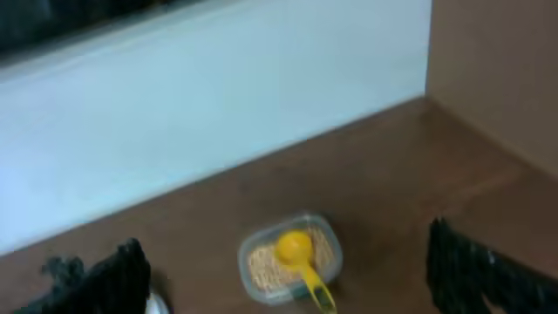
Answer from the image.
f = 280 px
**Question:** What's the remaining forward stroke to the yellow measuring spoon @ (x=293, y=245) (centimeters)?
**Answer:** 29.0 cm

**Question:** so is the yellow measuring spoon @ (x=293, y=245) left of the tool tip or what
Write 1 for yes and 0 for no.
**Answer:** 0

